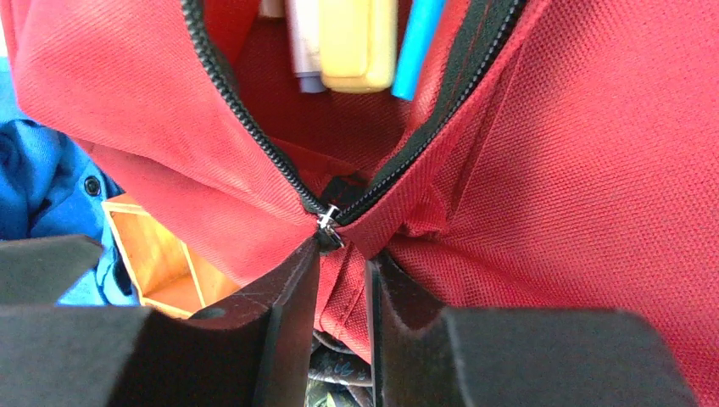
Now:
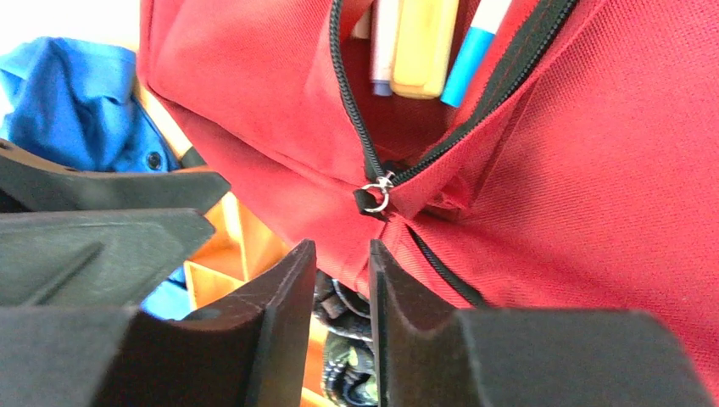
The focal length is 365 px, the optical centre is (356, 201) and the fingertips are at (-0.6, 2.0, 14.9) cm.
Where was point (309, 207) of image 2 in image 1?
[254, 236]
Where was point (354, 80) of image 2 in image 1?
[274, 75]
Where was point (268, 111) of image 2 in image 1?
[177, 126]
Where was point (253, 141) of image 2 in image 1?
[170, 162]
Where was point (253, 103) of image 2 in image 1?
[155, 118]
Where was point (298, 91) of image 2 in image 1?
[204, 99]
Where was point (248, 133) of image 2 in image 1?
[161, 154]
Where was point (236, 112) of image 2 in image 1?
[138, 130]
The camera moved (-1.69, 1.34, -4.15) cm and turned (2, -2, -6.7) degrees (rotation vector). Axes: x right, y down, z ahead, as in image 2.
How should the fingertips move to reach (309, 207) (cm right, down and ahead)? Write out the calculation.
In image 1: (254, 236)
Lens distortion: small
Without the rotation = (254, 236) rotated by (-2, 2, 6.7) degrees = (263, 237)
Parallax in x = 263 - 309 = -46 px
Pixels from centre = 263 - 356 = -93 px
Depth = (focal length * move right - pixels from centre * move ahead) / parallax = (365 * (-1.69) - (-93) * (-4.15)) / (-46) = (-616.85 - 385.95) / (-46) = -1002.8 / (-46) = 21.8 cm
Right of the camera = (x - centre x) * depth / focal length = (309 - 356) * 21.8 / 365 = -2.8 cm
Down from the camera = (y - centre y) * depth / focal length = (207 - 201) * 21.8 / 365 = 0.4 cm
From the fingertips = (right, down, depth) - fingertips = (-2.8, 0.4, 21.8) - (-0.6, 2.0, 14.9) = (-2.2, -1.6, 6.9) cm
Would closing now pinch that exact spot? no
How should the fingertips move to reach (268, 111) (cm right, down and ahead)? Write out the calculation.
In image 1: (177, 126)
Lens distortion: small
Without the rotation = (177, 126) rotated by (-2, 2, 6.7) degrees = (203, 121)
Parallax in x = 203 - 268 = -65 px
Pixels from centre = 203 - 356 = -153 px
Depth = (focal length * move right - pixels from centre * move ahead) / parallax = (365 * (-1.69) - (-153) * (-4.15)) / (-65) = (-616.85 - 634.95) / (-65) = -1251.8 / (-65) = 19.3 cm
Right of the camera = (x - centre x) * depth / focal length = (268 - 356) * 19.3 / 365 = -4.7 cm
Down from the camera = (y - centre y) * depth / focal length = (111 - 201) * 19.3 / 365 = -4.8 cm
From the fingertips = (right, down, depth) - fingertips = (-4.7, -4.8, 19.3) - (-0.6, 2.0, 14.9) = (-4.1, -6.8, 4.4) cm
Would closing now pinch that exact spot? no
